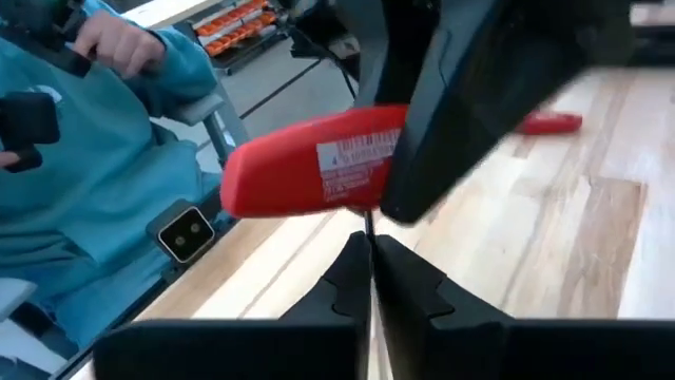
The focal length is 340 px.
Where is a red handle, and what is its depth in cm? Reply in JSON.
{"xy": [315, 173], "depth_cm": 9.0}
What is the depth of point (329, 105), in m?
2.251
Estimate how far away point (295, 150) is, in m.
0.089
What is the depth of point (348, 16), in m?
0.122
